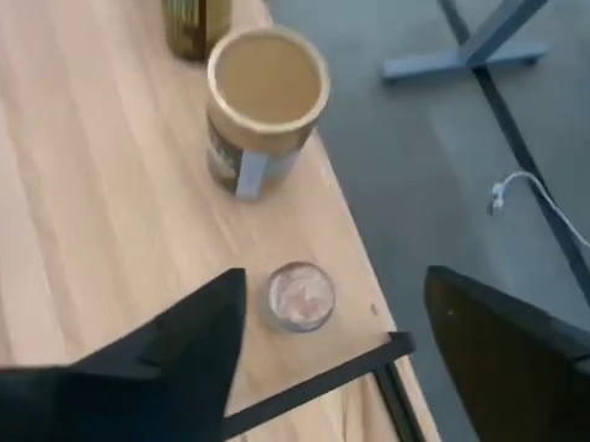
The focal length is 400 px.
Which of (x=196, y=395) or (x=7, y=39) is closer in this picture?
(x=196, y=395)

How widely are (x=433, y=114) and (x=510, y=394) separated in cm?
140.4

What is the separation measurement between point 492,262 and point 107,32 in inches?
49.52

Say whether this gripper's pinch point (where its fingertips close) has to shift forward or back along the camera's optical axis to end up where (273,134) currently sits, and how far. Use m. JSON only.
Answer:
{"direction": "forward", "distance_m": 0.073}

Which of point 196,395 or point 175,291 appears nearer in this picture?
point 196,395

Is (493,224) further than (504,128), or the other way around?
(504,128)

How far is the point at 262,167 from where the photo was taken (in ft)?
0.700

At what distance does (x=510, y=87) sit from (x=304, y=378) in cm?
153.9

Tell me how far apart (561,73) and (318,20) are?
3.159 feet

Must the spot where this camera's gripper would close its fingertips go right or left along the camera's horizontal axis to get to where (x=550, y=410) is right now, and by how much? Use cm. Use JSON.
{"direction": "right", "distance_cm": 2.9}

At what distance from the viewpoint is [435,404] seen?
1.116 meters

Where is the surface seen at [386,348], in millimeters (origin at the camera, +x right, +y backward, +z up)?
(55, -243, -77)

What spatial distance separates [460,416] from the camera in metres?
1.121

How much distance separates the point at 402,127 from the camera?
1.316 metres

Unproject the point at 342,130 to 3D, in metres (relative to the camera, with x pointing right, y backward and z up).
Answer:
(0.150, -1.271, 0.285)

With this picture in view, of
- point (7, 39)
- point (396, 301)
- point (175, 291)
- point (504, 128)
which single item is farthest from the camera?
point (504, 128)

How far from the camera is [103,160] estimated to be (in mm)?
272

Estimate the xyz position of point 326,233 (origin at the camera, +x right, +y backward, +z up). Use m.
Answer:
(0.023, -0.290, -0.009)

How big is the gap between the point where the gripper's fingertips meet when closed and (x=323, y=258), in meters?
0.176

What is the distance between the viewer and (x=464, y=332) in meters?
0.088

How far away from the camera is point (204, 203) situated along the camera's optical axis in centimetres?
27.9

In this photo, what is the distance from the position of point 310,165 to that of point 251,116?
0.378 ft

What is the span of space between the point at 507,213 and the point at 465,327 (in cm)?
139.6

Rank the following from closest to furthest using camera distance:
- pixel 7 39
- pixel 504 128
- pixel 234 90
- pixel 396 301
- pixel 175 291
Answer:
1. pixel 234 90
2. pixel 175 291
3. pixel 7 39
4. pixel 396 301
5. pixel 504 128

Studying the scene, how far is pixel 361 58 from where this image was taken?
135.0 centimetres

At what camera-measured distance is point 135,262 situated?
260 millimetres

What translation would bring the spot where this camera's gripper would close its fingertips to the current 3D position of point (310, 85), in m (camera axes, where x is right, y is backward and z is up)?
(-0.004, -0.086, 0.084)
